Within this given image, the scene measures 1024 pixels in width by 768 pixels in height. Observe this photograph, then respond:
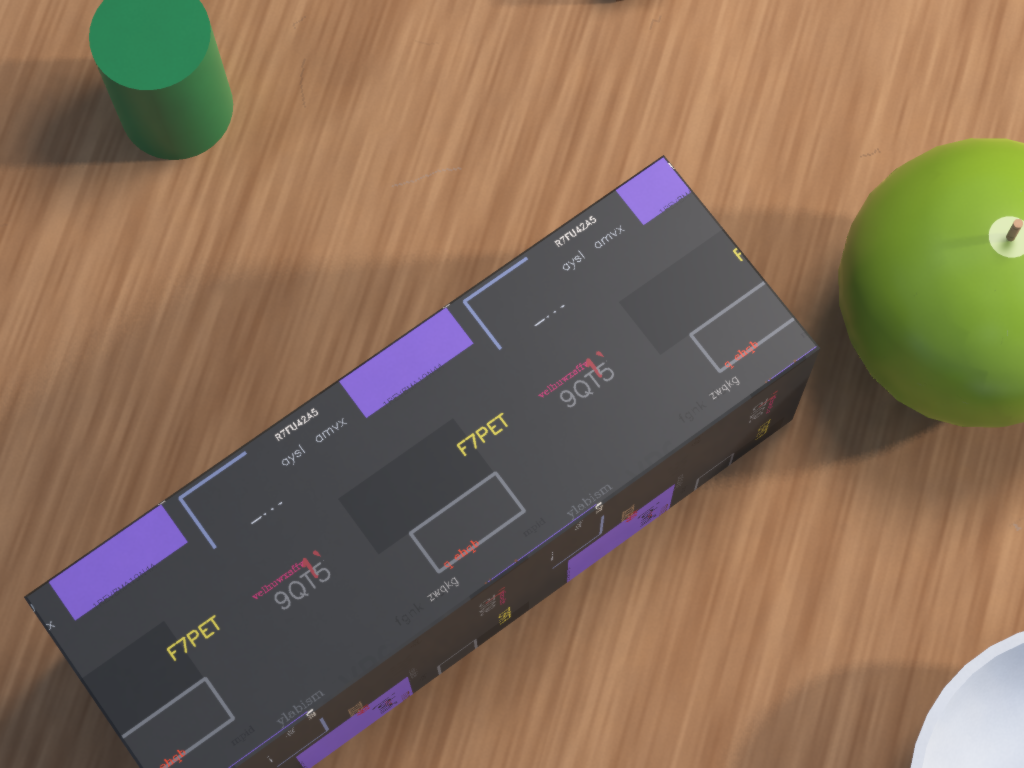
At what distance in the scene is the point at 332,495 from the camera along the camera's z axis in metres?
0.602

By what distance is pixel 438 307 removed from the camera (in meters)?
0.691

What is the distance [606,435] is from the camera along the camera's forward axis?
0.606 metres

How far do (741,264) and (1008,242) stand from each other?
7.1 centimetres

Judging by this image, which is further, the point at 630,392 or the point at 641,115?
the point at 641,115

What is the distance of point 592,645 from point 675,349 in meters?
0.099

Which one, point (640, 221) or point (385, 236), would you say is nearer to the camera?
point (640, 221)

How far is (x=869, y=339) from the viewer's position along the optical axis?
2.096 feet

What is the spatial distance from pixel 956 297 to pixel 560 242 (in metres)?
0.106

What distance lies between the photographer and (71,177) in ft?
2.311

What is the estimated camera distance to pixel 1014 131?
2.316ft

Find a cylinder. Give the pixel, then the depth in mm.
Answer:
[163, 74], 658 mm

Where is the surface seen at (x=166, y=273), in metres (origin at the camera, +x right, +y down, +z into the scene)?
(-0.103, -0.033, 0.695)

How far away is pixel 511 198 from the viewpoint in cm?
70.1

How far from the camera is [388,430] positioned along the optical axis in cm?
60.7

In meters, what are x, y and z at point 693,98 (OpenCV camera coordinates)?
(0.055, -0.087, 0.710)

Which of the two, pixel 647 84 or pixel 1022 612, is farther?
pixel 647 84

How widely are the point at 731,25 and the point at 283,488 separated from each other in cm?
21.9
